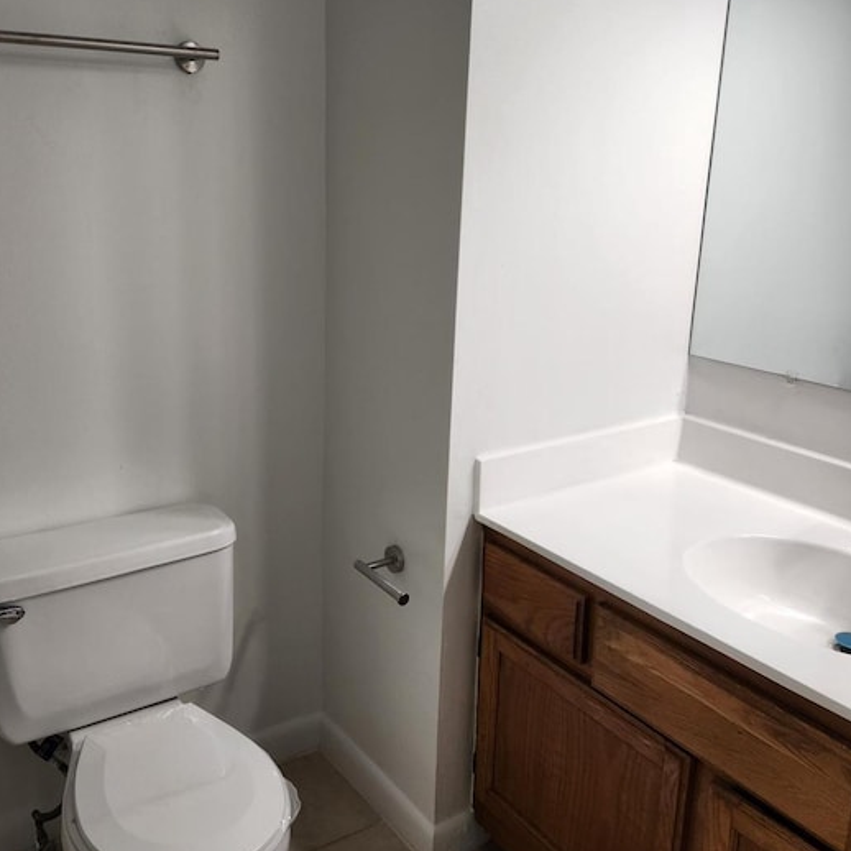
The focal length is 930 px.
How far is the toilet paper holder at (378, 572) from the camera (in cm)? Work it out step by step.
Edge pixels: (397, 545), (397, 605)
Physical size: about 12.2 cm
Apparent size = 605 - 545 = 60 px
Distance = focal length * physical size / apparent size = 930 * 12.2 / 60 = 189.1 cm
